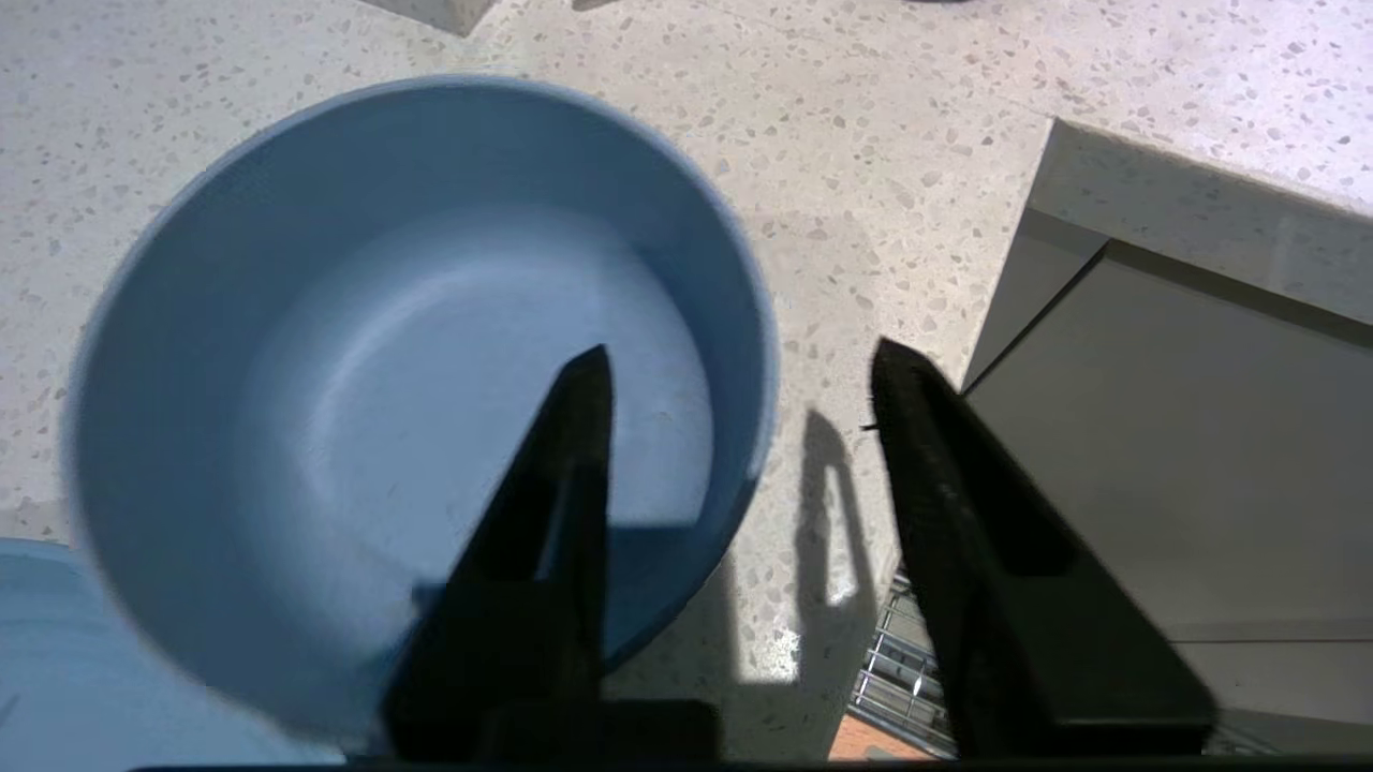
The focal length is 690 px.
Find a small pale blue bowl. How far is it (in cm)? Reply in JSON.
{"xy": [408, 376], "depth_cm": 17.9}
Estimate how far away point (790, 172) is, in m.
0.207
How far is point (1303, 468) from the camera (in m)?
0.328
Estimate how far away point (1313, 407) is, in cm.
28.8
